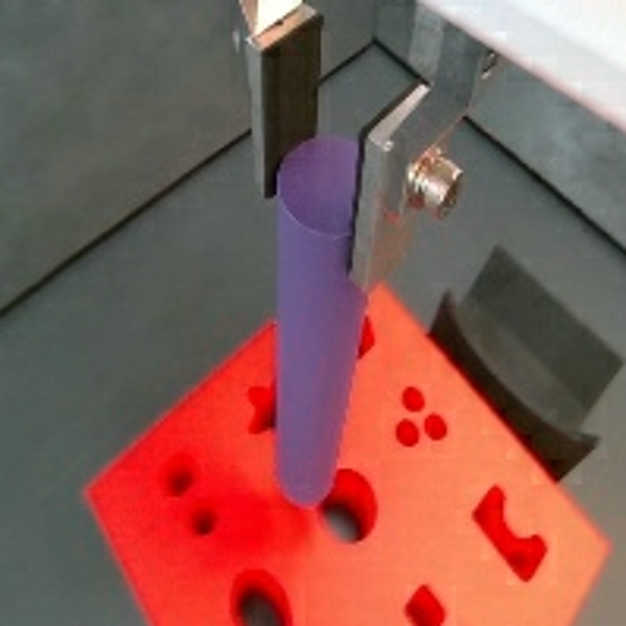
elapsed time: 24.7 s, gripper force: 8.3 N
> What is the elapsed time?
The elapsed time is 24.7 s.
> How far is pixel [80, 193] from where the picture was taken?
0.405 m
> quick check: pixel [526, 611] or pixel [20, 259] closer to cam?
pixel [526, 611]
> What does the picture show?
A two-fingered gripper is holding a purple cylinder above a red board with cut-out holes.
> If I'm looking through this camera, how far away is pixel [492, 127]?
0.527 m
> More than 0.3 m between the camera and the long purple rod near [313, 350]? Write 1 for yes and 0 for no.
0
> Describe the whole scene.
A metal gripper holds a long purple cylinder upright over a red board with holes of various shapes. The board sits on a dark grey surface with grey panels behind it. A dark, curved object lies beside the board on the right.
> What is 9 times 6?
It's 54.
